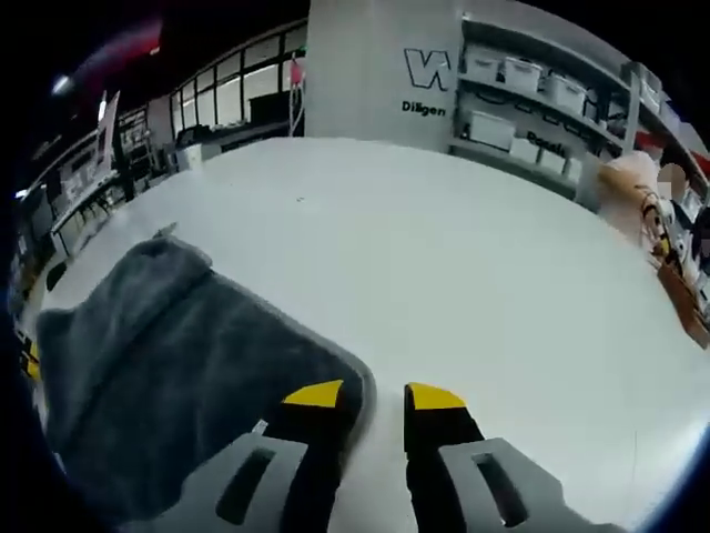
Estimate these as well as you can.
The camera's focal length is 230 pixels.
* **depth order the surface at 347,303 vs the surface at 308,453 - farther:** the surface at 347,303
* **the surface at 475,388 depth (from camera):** 13.5 cm
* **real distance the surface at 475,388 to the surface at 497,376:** 2.2 cm
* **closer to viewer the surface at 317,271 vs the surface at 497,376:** the surface at 497,376
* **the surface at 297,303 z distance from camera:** 18.3 cm
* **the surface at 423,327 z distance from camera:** 17.3 cm
